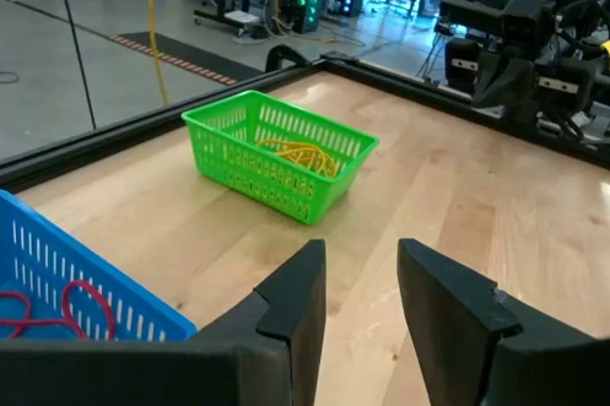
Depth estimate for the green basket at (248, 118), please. 42.4 centimeters
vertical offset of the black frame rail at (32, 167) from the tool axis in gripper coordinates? Down 3.0 centimeters
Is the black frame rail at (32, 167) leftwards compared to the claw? Yes
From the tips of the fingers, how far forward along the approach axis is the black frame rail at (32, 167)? 19.8 centimeters
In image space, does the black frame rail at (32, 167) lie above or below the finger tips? Above
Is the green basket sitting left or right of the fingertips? Left
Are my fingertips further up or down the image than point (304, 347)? Up
